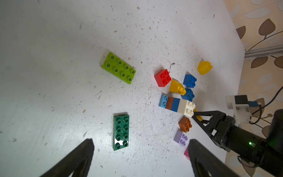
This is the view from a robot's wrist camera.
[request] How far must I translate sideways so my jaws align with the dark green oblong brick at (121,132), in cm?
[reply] left: 4.0
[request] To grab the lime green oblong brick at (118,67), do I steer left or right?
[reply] left
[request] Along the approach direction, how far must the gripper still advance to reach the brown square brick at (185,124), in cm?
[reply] 15.9
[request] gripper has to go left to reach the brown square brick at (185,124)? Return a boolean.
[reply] False
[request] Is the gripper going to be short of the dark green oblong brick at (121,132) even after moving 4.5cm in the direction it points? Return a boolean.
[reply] True
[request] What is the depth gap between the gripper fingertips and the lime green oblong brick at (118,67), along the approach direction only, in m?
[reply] 0.126
